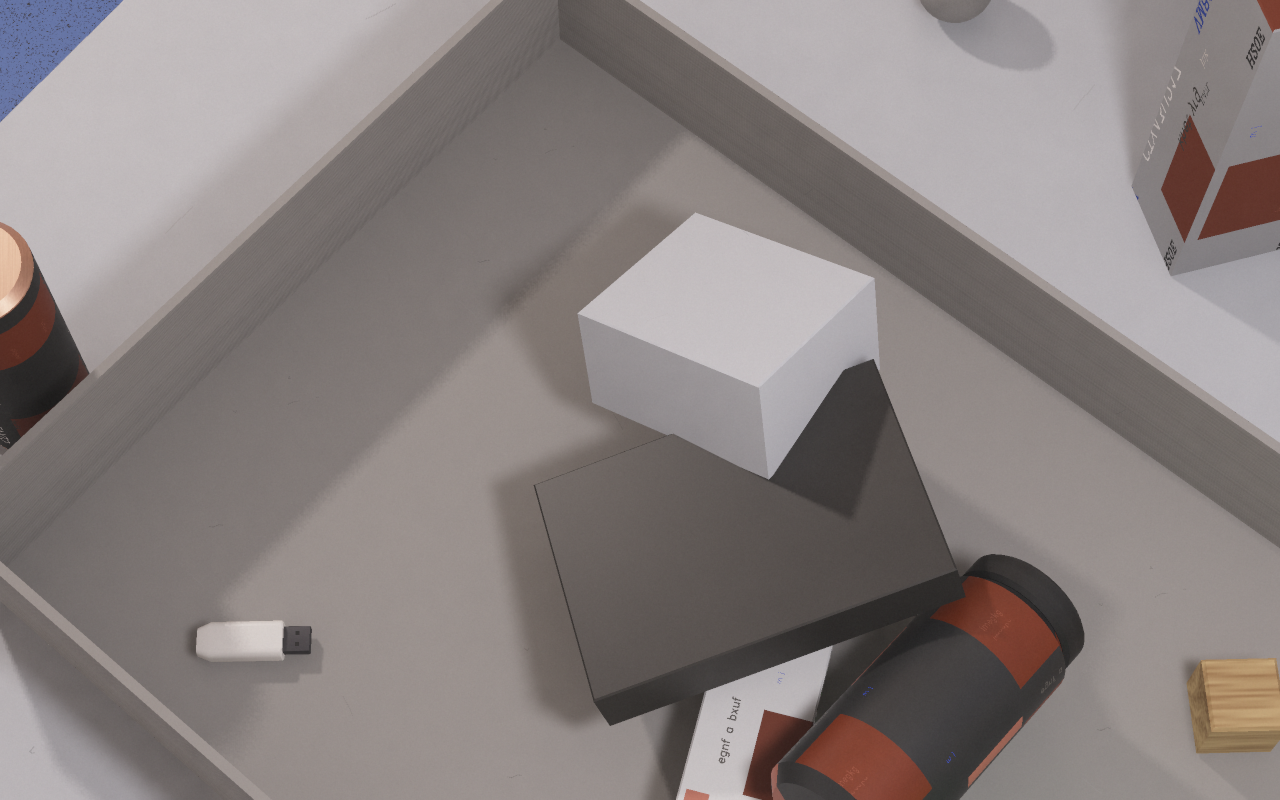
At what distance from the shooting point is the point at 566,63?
45.63 inches

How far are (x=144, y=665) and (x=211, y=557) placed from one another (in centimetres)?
5.8

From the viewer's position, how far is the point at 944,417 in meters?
1.07

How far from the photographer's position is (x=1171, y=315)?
1097 mm

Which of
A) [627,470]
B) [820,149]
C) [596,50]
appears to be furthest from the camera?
[596,50]

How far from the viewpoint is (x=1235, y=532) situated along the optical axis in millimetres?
1043

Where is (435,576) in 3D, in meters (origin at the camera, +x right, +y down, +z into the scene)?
(-0.093, 0.080, 1.034)

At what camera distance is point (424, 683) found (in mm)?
1011

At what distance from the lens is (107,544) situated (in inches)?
40.98

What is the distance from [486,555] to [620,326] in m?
0.13

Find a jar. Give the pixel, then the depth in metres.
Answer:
(941, 693), 0.918 metres

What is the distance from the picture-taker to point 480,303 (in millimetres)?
1097

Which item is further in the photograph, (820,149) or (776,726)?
(820,149)

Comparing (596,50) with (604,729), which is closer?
(604,729)

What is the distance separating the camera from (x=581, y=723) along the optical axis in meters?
1.00

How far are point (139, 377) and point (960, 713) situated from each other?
396 mm

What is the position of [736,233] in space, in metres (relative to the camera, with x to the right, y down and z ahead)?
(0.043, -0.075, 1.020)

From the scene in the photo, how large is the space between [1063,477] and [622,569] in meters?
0.23
